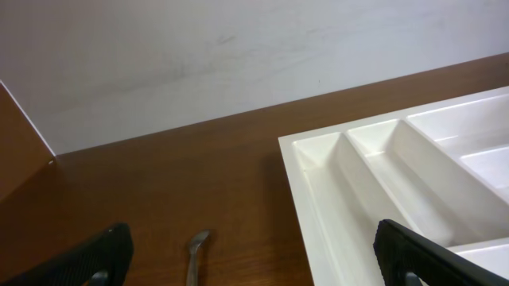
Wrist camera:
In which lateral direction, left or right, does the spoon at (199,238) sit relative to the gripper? left
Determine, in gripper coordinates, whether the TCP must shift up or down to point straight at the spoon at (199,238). down
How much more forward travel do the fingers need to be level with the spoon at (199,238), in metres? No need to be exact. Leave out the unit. 0.16
